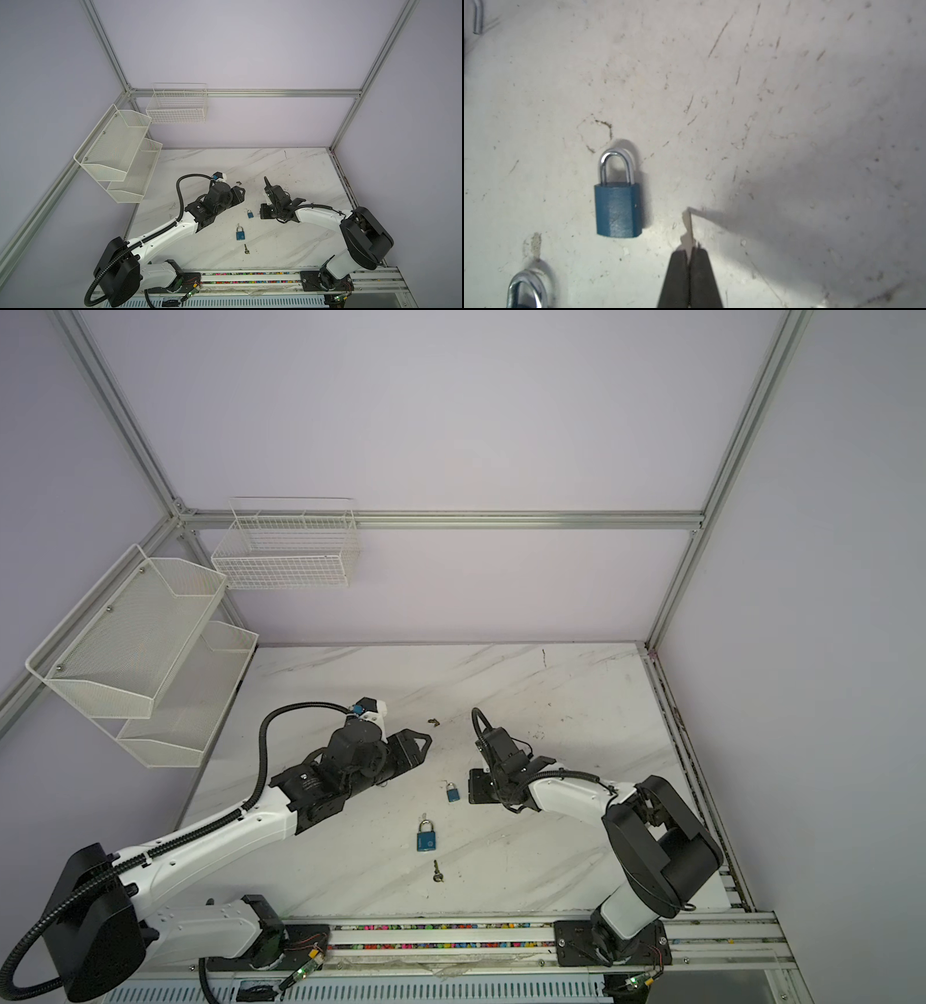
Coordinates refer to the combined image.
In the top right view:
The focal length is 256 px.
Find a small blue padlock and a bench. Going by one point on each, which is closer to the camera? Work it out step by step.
Small blue padlock: at (617, 208), depth ~ 12.9 cm
Bench: at (839, 94), depth ~ 10.1 cm
Depths: 10.1 < 12.9
Closer to the camera: bench
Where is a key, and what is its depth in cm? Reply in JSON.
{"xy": [688, 226], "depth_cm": 12.6}
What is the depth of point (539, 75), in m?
0.162
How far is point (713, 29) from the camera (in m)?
0.120
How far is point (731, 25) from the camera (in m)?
0.116
